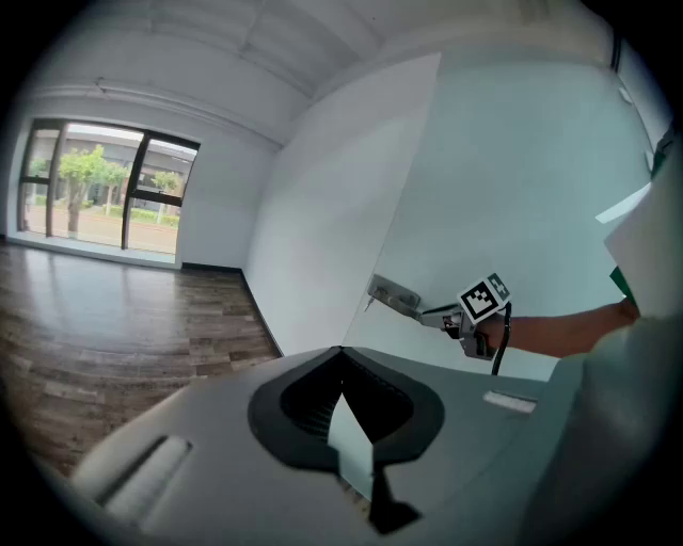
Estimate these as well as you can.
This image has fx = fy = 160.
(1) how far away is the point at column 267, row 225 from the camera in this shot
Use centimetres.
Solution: It's about 165.1 cm away.
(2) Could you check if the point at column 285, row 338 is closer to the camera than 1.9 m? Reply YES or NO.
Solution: YES
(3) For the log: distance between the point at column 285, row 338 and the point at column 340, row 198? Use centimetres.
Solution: Looks like 104.8 cm.
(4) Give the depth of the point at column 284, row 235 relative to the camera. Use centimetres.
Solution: It's 131.3 cm away.
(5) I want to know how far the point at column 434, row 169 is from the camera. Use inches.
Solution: The camera is 20.3 in from the point at column 434, row 169.
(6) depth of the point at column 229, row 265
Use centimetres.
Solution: The depth is 211.0 cm.
